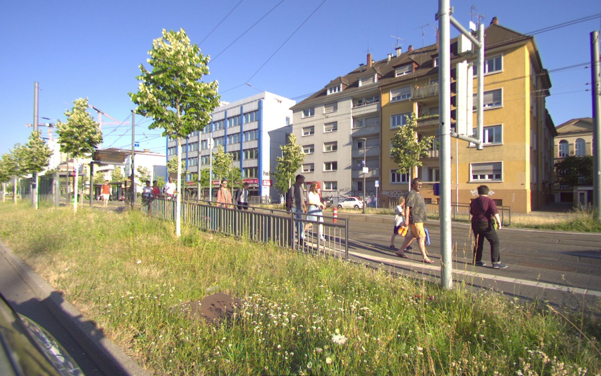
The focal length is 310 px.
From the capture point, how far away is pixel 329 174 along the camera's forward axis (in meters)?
44.7

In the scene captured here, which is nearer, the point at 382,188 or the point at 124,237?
the point at 124,237

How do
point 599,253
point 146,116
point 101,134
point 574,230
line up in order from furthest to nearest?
point 101,134, point 574,230, point 599,253, point 146,116

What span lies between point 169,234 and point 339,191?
36510 mm

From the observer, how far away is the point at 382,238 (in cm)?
1014

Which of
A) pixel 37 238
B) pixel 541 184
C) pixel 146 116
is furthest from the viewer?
pixel 541 184

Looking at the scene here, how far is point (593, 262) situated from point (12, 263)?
470 inches

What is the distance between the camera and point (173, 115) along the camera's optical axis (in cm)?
772

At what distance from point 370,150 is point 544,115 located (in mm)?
20812

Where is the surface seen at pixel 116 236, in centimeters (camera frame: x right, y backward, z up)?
(-504, -877, -134)

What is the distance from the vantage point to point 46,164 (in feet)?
70.3

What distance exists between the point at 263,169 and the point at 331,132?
15.8m

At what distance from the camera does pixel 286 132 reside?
2346 inches

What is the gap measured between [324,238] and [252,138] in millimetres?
53082

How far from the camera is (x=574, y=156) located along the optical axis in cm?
6904

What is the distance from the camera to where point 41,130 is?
21.5 meters

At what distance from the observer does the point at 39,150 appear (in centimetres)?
2115

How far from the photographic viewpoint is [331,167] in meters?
44.8

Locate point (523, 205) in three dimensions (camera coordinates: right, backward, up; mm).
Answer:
(19899, -27302, -1580)

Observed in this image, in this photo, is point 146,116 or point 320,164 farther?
point 320,164

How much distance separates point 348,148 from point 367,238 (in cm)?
3355

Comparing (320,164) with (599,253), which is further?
(320,164)

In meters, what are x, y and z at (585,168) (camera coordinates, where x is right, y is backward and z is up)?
(61.91, -66.73, 3.93)
